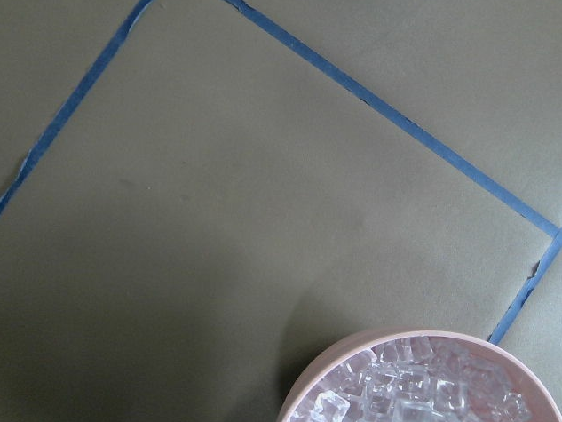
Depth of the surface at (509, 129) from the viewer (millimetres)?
Estimated at 357 mm.
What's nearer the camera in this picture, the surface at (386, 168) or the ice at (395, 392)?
The ice at (395, 392) is closer to the camera.
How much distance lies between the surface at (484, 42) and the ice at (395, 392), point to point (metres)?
Around 0.297 m.
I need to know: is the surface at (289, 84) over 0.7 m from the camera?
No
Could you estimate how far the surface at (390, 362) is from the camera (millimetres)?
Depth: 299 mm.
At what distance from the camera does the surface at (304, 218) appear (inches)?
13.6 in, roughly.
